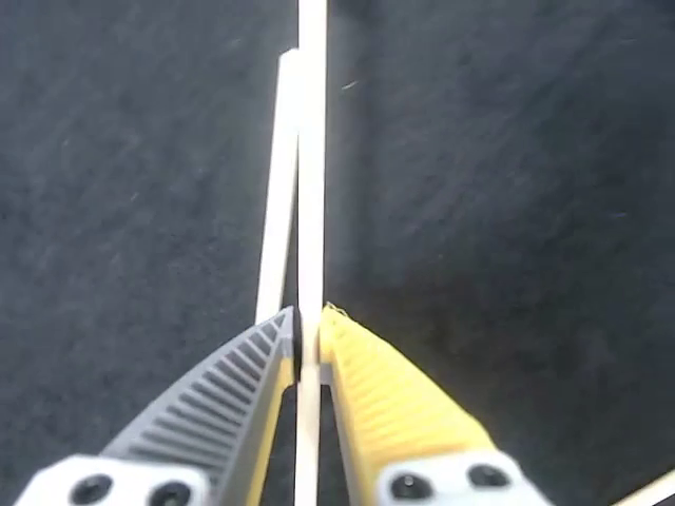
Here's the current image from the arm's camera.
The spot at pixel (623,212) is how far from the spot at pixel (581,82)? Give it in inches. Around 1.5in
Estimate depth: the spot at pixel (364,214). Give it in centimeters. Around 13.3cm
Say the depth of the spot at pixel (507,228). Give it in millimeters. Around 135mm
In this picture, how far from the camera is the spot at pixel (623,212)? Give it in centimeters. Around 13.4cm
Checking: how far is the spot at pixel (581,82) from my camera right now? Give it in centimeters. Around 12.5cm
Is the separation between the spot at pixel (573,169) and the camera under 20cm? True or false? True
